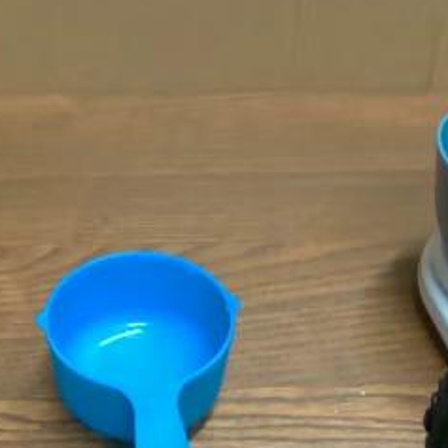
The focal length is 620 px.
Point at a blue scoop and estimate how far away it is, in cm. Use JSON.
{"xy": [138, 318], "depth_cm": 33.0}
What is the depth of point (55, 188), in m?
0.463
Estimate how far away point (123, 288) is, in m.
0.324
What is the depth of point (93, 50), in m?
0.599
